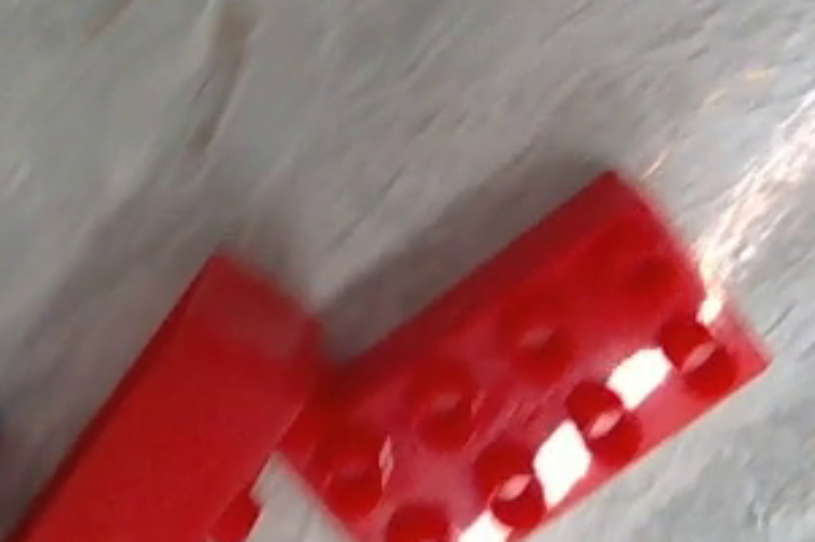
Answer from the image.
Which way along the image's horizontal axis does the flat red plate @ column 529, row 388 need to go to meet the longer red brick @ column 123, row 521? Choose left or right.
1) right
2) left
2
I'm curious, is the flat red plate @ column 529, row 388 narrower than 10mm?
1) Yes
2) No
2
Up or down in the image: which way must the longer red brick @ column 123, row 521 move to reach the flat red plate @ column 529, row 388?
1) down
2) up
2
